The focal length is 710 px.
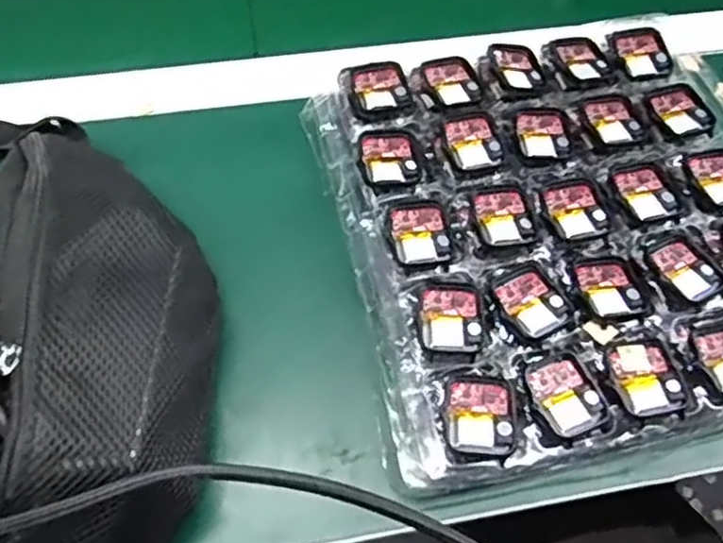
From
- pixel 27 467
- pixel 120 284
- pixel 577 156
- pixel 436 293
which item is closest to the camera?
pixel 27 467

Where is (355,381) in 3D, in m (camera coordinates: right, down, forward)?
(-0.003, 0.065, 0.428)

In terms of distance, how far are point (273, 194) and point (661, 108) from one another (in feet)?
0.881

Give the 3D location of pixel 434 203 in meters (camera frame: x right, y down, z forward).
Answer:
(0.044, -0.041, 0.428)

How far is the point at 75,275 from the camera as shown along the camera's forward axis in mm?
348

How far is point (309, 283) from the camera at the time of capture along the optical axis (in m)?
0.459

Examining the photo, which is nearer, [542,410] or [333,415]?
[542,410]

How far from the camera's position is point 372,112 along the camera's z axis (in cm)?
45.5

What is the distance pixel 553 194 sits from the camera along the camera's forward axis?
0.436 meters

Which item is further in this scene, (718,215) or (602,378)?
(718,215)

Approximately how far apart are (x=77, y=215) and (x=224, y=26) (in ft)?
0.932

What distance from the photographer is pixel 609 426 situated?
37.9 cm

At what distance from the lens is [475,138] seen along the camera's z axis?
0.452 m

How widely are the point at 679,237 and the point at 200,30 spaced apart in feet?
1.345

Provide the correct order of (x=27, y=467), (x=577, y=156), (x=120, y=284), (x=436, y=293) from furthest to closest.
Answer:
(x=577, y=156) > (x=436, y=293) > (x=120, y=284) > (x=27, y=467)

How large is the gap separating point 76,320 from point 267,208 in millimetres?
166

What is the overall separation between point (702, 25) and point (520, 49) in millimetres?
186

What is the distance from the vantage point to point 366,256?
424 mm

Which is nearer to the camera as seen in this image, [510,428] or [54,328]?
[54,328]

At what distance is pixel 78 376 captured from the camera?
1.072ft

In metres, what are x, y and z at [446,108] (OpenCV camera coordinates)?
(0.056, -0.107, 0.462)

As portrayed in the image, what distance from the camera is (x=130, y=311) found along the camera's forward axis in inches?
14.07

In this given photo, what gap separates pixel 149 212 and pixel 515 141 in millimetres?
232
